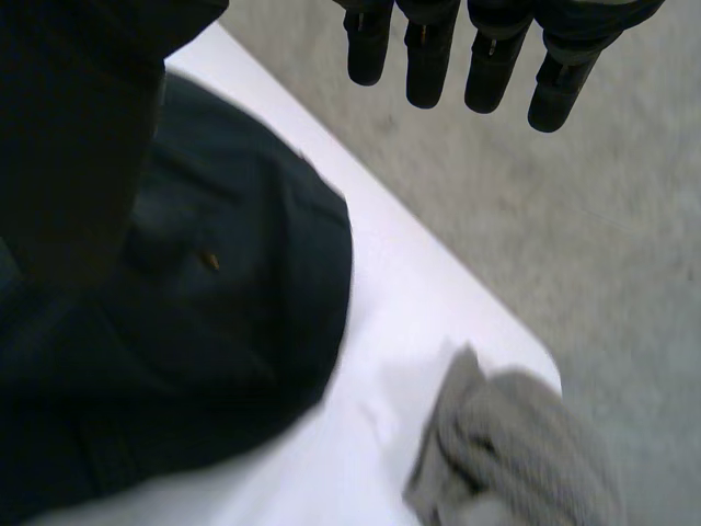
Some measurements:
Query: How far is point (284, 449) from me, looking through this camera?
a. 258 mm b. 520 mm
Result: a.
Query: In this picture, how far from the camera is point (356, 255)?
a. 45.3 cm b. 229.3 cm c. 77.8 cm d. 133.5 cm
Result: a.
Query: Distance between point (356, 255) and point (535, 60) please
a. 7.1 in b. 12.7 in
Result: b.
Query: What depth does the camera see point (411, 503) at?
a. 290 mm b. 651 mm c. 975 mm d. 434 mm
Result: a.
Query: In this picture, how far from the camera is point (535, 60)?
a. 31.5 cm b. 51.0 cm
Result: b.
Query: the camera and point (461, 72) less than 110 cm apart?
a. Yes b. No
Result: a.
